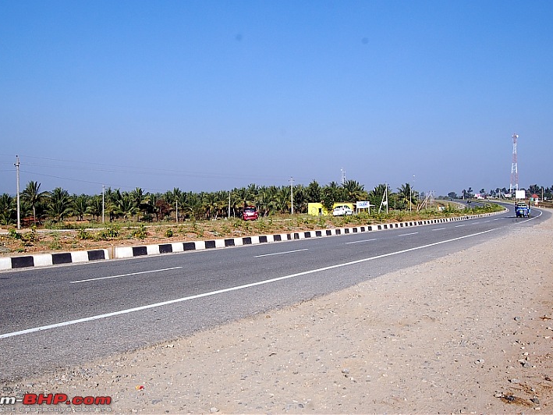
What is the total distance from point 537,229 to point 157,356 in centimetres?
2911

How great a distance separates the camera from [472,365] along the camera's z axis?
476 centimetres

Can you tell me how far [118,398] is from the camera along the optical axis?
3956 millimetres

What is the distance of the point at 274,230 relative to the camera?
27906 mm

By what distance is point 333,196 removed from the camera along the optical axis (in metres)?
75.0

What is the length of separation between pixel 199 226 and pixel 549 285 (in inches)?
809

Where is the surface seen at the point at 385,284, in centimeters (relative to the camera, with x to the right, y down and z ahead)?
(201, 141, 934)

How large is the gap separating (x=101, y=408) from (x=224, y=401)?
91cm

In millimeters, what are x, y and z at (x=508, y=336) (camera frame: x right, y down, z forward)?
(2647, 1470, 5787)

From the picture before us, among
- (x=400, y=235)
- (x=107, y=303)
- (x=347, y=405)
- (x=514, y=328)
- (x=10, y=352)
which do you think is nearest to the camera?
(x=347, y=405)

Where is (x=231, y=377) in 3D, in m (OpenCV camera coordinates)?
(-0.39, 1.47, 4.38)

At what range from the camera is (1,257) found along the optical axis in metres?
14.1

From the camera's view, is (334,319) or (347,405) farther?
(334,319)

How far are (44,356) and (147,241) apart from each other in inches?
595

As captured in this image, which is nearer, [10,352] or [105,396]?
[105,396]

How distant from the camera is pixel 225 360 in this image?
486 cm

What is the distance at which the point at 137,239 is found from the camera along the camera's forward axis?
1993cm

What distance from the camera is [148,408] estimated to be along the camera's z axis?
12.4ft

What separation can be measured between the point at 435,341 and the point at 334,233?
2516 cm

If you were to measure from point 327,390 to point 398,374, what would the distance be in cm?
78

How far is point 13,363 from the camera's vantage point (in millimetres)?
4728

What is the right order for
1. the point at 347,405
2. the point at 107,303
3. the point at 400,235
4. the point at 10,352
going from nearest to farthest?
the point at 347,405, the point at 10,352, the point at 107,303, the point at 400,235

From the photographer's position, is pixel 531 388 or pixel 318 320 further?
pixel 318 320
